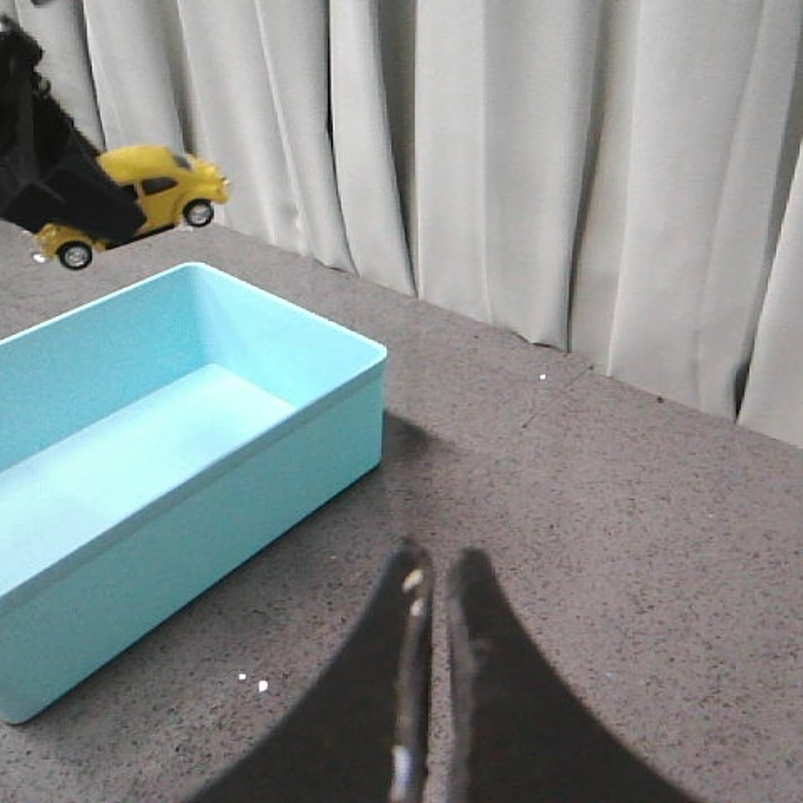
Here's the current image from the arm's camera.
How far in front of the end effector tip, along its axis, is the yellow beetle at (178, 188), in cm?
36.1

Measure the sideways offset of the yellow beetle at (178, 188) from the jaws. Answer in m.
0.135 to the left

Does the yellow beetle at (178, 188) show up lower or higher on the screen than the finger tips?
higher

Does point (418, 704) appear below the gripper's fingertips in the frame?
yes

